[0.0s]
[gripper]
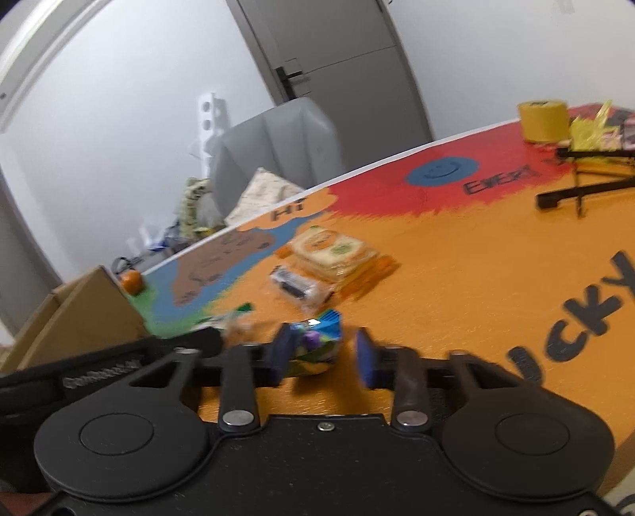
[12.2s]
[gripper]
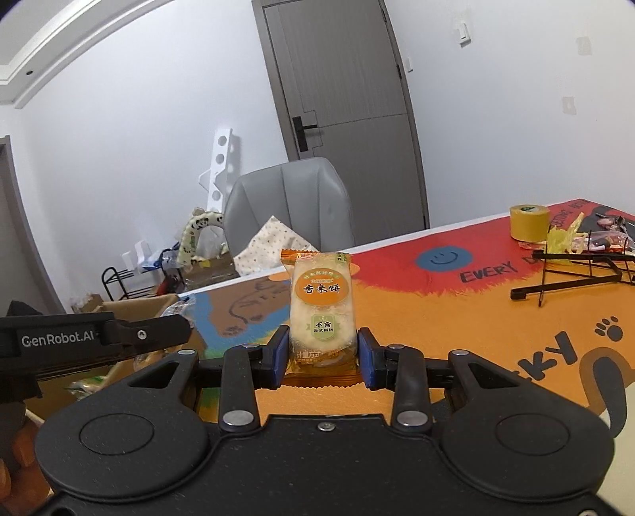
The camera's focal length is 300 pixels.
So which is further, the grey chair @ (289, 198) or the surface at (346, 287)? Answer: The grey chair @ (289, 198)
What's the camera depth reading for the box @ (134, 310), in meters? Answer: About 0.305 meters
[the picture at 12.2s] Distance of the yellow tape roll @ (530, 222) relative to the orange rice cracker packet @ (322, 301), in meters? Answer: About 0.442 meters
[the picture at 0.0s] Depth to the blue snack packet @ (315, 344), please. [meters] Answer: About 0.136 meters
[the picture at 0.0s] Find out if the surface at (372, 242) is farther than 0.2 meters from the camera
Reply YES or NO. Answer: YES
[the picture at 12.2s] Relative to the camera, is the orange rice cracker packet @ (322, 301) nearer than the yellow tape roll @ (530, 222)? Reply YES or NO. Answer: YES
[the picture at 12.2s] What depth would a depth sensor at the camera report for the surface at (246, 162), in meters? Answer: About 1.787 meters
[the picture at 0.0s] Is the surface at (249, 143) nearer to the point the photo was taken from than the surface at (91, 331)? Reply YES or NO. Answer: NO
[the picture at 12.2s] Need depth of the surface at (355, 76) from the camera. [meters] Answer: About 1.628 meters
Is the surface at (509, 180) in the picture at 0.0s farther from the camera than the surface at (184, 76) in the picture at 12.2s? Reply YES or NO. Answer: NO
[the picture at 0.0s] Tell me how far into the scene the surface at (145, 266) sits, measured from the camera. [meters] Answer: About 2.031 meters
